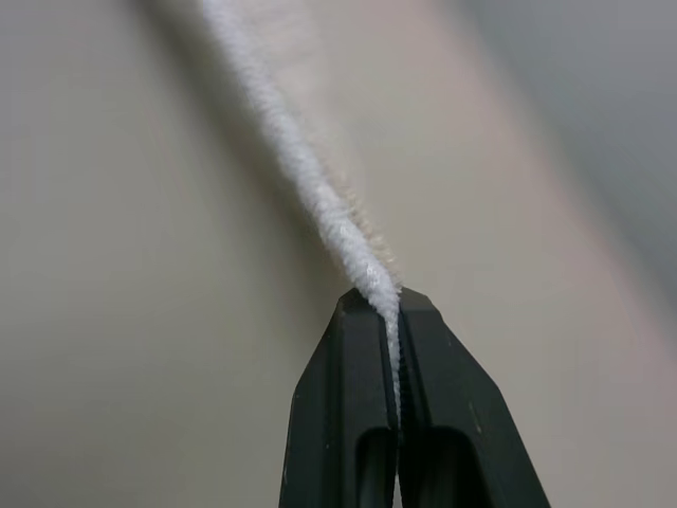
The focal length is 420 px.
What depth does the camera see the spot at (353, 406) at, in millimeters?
58 millimetres
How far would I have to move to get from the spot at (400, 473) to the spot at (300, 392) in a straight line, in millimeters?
22 millimetres
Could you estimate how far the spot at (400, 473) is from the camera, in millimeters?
68 millimetres
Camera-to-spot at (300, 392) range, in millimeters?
65 millimetres
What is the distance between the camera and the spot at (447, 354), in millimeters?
68 millimetres
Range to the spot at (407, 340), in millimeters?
70 millimetres
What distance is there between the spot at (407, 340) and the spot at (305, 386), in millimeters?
19 millimetres
